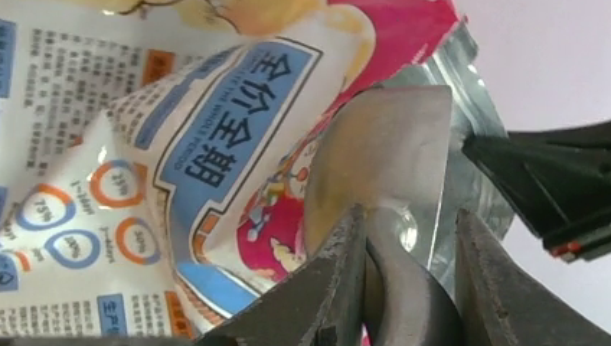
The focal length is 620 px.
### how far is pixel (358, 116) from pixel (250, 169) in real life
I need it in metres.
0.081 metres.

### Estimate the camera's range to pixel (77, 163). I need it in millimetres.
291 millimetres.

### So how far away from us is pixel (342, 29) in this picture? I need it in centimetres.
26.6 centimetres.

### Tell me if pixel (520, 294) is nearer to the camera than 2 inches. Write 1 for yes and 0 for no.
0

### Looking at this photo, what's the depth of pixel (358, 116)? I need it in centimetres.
19.1 centimetres.

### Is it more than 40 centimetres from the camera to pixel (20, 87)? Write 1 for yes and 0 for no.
0

